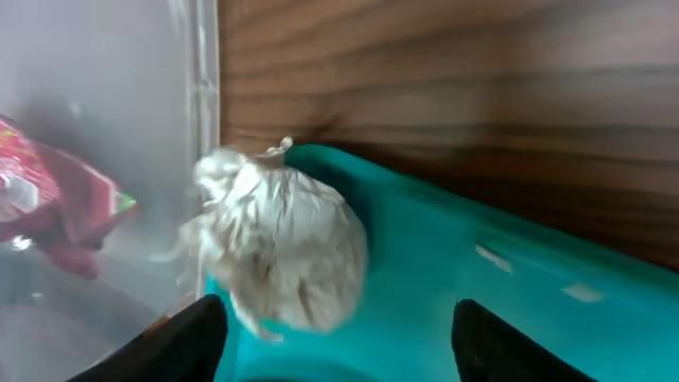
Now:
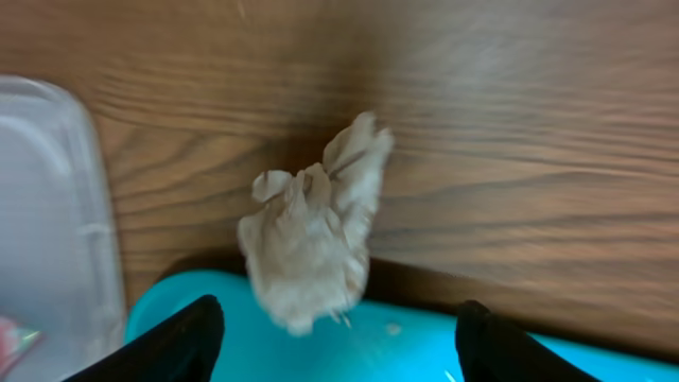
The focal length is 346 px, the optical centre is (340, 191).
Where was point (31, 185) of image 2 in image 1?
[147, 29]
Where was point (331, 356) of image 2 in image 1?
hidden
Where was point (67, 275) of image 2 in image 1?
[167, 142]
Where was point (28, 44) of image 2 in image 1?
out of view
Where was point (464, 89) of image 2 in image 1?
out of view
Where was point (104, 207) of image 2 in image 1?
[213, 61]
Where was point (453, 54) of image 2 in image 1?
out of view
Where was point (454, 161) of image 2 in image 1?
out of view
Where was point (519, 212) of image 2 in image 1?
out of view
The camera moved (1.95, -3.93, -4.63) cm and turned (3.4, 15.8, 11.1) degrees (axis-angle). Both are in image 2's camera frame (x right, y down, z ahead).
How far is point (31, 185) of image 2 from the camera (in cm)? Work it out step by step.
Match in image 1: (147, 29)
Lens distortion: small
Corrected for the turn = (147, 29) rotated by (-3.4, -15.8, -11.1) degrees = (-32, 76)
Disparity in y = 76 − 185 = -109 px
Pixels from centre = 76 − 191 = -115 px
Depth = (focal length × move down − pixels from centre × move ahead) / disparity = (346 × (-3.93) − (-115) × (-4.63)) / (-109) = (-1359.78 − 532.45) / (-109) = -1892.23 / (-109) = 17.4 cm
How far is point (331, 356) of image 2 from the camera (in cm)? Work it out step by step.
Match in image 1: hidden, so can't triangulate
Depth by eye ≈ 17.7 cm
